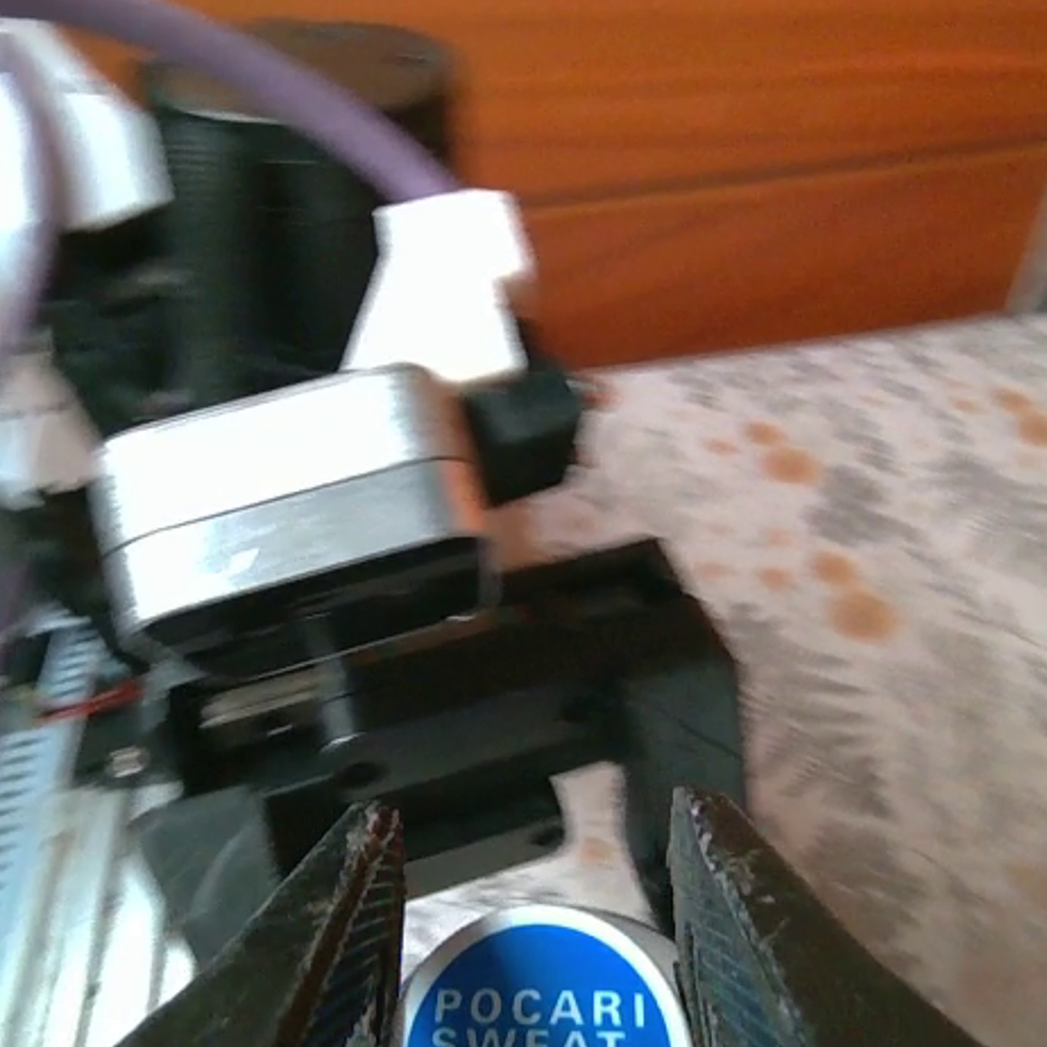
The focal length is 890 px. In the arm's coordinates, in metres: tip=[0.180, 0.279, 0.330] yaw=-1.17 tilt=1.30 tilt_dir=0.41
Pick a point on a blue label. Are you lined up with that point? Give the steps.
Blue label: pixel (524, 980)
Where the gripper would land if it went straight down: below the image
Gap right in the image ≈ -0.002 m
Gap up in the image ≈ -0.017 m (as if seen from straight overhead; perspective puts the point's pixel above the landing spot)
Image right, in the arm's axes = (cos(yaw), sin(yaw)) = (cos(-1.17), sin(-1.17)) = (0.390, -0.921)
Image up, in the arm's axes = (-sin(yaw), cos(yaw)) = (0.921, 0.390)
Move = gap right × image right + gap up × image up = -0.002 × (0.390, -0.921) + (-0.017) × (0.921, 0.390) = (-0.016, -0.005) m
Target = tip + move = (0.180, 0.279) + (-0.016, -0.005) = (0.164, 0.274) m
Distance to move = √((-0.016)² + (-0.005)²) = 0.017 m
Lined up (within 0.02 m)? 0.017 < 0.02, so yes
